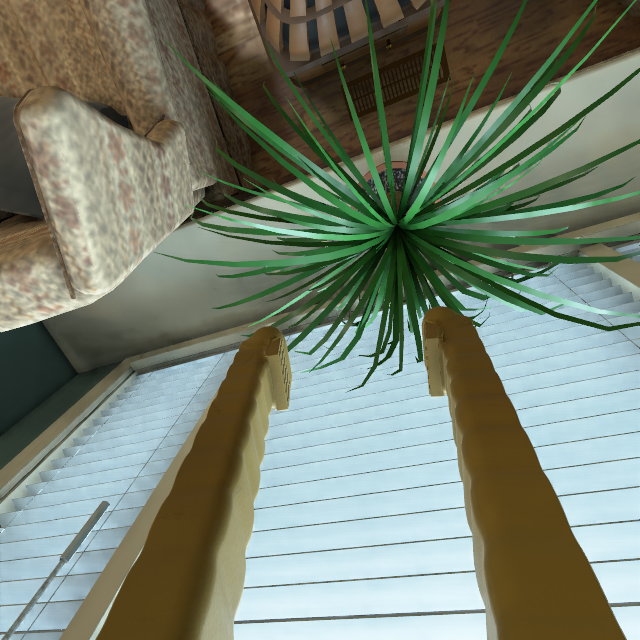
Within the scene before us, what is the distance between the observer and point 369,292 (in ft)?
2.11

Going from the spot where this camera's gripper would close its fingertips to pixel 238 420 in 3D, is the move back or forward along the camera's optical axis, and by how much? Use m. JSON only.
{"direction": "back", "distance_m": 0.094}

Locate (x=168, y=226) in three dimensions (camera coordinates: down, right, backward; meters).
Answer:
(-0.215, -0.349, -0.898)

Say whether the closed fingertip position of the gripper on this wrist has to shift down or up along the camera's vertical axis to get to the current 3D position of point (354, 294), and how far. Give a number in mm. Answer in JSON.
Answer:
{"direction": "up", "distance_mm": 66}

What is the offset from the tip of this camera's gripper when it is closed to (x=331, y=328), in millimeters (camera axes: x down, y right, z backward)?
(-3, 1, -502)

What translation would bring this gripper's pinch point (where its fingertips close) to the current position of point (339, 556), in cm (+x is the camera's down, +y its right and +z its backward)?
(27.6, 0.4, -25.4)

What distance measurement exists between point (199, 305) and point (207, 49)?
86.0cm

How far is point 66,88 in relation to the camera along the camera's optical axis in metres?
1.07

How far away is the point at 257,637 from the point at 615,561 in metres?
0.38

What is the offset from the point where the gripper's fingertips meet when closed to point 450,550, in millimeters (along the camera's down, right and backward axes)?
(247, 130, -218)

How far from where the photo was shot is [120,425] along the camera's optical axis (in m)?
1.05

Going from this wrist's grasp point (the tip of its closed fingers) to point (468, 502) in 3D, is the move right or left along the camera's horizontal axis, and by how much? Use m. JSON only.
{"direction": "right", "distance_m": 0.020}

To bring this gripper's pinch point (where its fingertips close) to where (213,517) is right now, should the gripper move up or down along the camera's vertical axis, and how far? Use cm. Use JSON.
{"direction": "down", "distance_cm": 2.8}

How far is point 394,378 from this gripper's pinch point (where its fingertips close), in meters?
0.56

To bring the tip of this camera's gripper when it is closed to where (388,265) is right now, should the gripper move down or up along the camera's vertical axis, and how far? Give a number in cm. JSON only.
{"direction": "up", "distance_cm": 12.4}

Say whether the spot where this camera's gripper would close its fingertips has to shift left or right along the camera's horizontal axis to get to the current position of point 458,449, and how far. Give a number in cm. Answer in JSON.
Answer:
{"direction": "right", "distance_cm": 2.4}

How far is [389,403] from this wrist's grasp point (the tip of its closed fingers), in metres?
0.51

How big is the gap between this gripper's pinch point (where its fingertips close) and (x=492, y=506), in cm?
15.1

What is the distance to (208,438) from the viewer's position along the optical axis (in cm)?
12.9

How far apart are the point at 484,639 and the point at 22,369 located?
5.036 ft
